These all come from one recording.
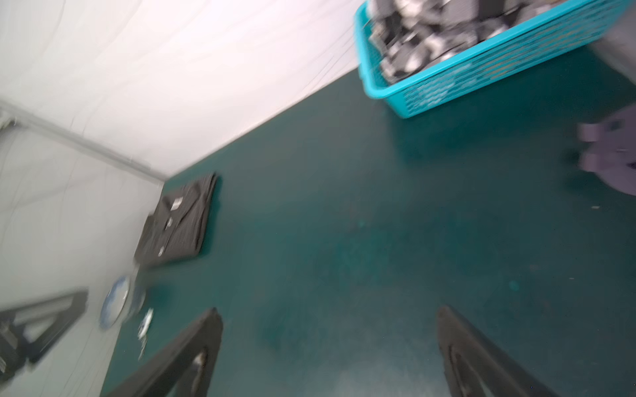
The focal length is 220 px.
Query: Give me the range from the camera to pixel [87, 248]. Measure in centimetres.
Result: 65.1 centimetres
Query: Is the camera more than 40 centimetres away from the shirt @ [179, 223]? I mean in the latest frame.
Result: yes
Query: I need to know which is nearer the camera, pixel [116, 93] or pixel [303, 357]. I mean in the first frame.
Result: pixel [303, 357]
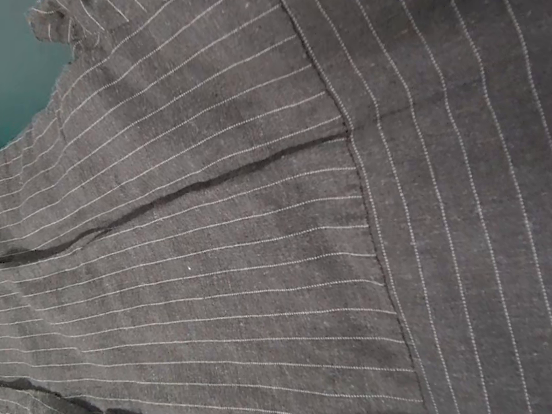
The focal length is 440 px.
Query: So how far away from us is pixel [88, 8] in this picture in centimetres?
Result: 24.5 centimetres
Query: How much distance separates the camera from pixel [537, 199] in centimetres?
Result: 16.6 centimetres
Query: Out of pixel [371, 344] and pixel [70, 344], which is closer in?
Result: pixel [371, 344]
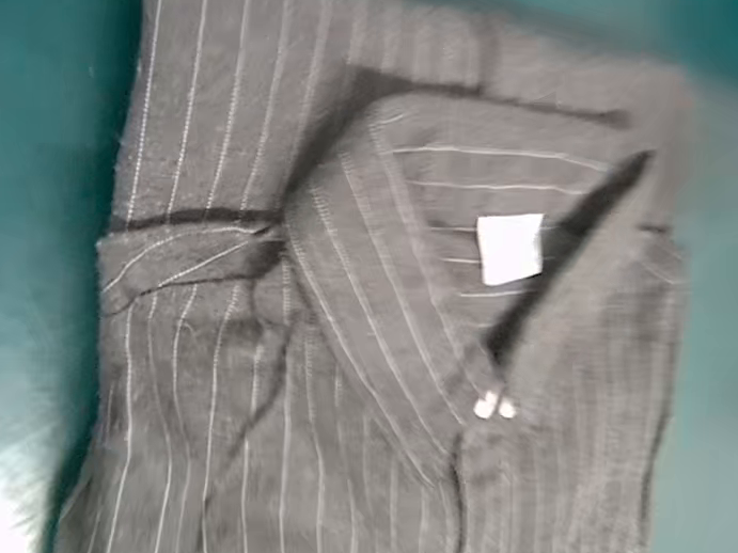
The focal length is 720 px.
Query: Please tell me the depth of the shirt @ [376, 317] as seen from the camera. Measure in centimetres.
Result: 22.8 centimetres
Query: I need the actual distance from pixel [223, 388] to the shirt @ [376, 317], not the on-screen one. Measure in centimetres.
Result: 5.1 centimetres
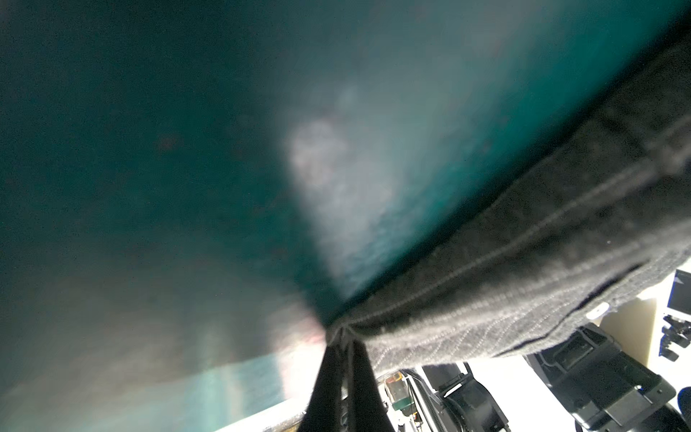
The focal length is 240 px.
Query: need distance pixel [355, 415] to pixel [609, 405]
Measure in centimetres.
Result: 26.9 centimetres
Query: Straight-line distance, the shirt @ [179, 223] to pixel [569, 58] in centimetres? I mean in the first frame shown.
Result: 87.5 centimetres
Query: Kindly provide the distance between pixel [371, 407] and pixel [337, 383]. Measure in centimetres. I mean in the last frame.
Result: 1.3 centimetres
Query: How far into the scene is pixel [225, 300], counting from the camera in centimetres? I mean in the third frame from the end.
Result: 23.4 centimetres
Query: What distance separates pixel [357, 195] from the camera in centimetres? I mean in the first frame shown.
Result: 40.3 centimetres
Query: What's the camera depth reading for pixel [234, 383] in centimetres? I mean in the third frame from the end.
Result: 23.8 centimetres
